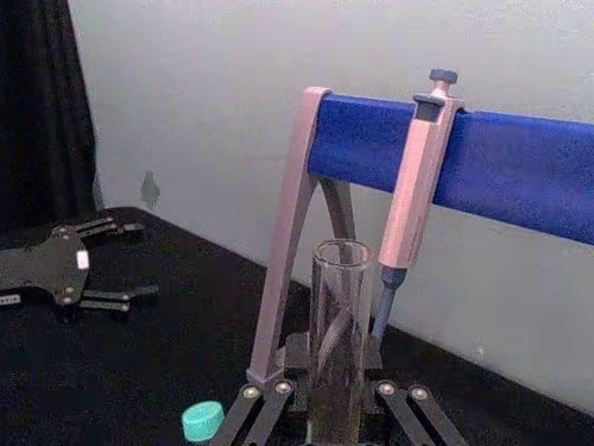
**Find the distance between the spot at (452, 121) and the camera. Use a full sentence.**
The range from the camera to the spot at (452, 121) is 305mm.

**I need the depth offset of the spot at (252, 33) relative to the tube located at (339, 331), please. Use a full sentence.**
Relative to the tube located at (339, 331), the spot at (252, 33) is further back by 446mm.

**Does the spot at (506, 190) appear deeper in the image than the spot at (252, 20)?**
No.

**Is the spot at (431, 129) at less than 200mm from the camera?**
No.

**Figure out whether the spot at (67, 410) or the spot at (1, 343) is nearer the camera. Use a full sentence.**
Of the spot at (67, 410) and the spot at (1, 343), the one nearer the lens is the spot at (67, 410).

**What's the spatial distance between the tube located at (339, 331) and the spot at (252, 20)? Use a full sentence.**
The direct distance between the tube located at (339, 331) and the spot at (252, 20) works out to 525mm.

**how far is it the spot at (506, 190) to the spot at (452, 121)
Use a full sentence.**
A string stretched from the spot at (506, 190) to the spot at (452, 121) would measure 57mm.

